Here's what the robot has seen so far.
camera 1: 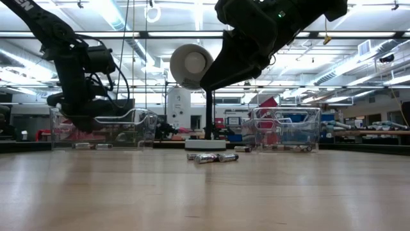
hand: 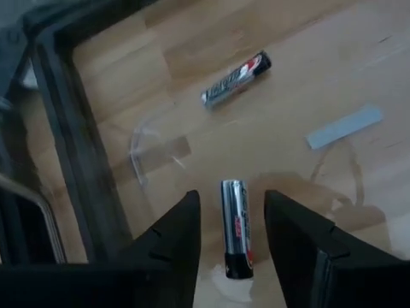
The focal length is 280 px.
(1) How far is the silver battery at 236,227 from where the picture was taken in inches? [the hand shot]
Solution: 5.5 in.
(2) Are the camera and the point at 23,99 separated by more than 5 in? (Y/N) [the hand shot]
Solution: Y.
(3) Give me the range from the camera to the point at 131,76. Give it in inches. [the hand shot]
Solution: 7.0 in.
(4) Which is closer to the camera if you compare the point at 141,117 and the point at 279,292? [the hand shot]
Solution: The point at 279,292.
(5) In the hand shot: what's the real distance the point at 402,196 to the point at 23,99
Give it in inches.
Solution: 8.8 in.
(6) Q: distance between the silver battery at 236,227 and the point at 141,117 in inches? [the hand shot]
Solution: 3.4 in.
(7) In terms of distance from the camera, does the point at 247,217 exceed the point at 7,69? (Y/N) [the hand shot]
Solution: N.
